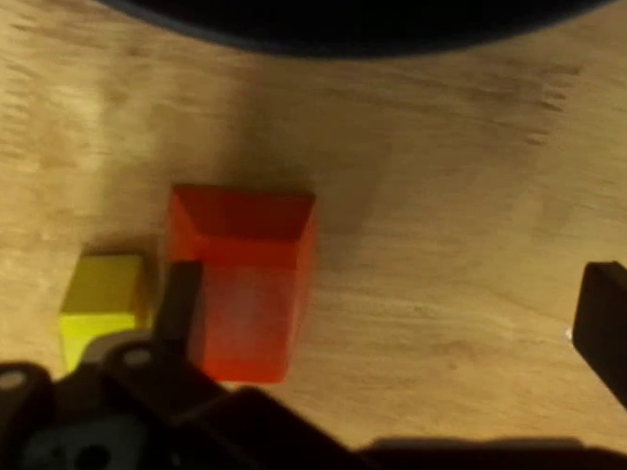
Prompt: The small yellow block near (101, 301) and the red block near (246, 301): distance? Use centimetres. Answer in JSON.
Response: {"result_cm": 3.7}

Prompt: Point (97, 62) and point (423, 143): distance? Use centimetres. Answer in JSON.
Response: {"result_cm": 8.4}

Prompt: Point (100, 22) and point (112, 131): distance? Use centimetres. Answer in JSON.
Response: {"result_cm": 2.7}

Prompt: Point (106, 393) and point (104, 111): distance? Use centimetres. Answer in JSON.
Response: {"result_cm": 8.4}

Prompt: Depth of the red block near (246, 301) from the viewer? Use centimetres. Answer in JSON.
Response: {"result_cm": 16.0}

